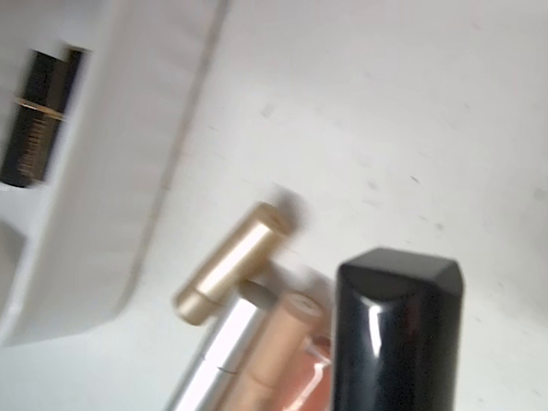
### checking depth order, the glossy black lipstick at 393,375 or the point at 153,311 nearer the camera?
the glossy black lipstick at 393,375

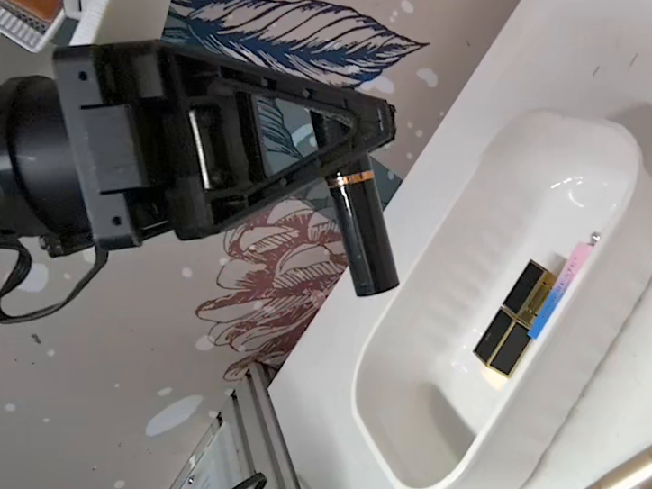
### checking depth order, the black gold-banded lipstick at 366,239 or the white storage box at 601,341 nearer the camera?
the black gold-banded lipstick

